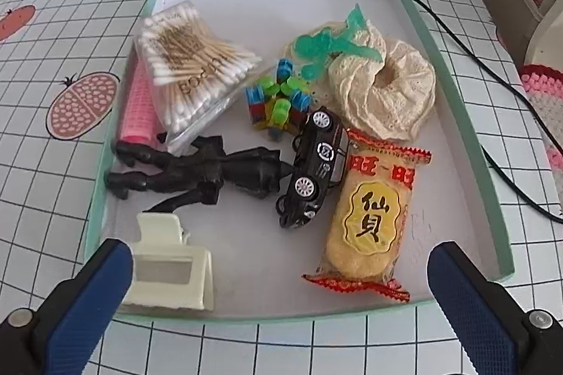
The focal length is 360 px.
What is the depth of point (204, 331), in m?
0.170
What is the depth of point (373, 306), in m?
0.175
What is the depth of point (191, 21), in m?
0.223
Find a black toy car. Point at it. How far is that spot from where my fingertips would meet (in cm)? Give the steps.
Where the fingertips would meet: pixel (279, 235), depth ≈ 12.9 cm
Black toy car: pixel (317, 145), depth ≈ 19.3 cm
Ahead = object depth - fingertip depth = 19.3 - 12.9 = 6.4 cm
Right of the fingertips ≈ 2.1 cm
Down from the fingertips ≈ -3.2 cm
Straight-line distance = √(ahead² + right² + down²) = √(6.4² + 2.1² + (-3.2)²) = 7.5 cm
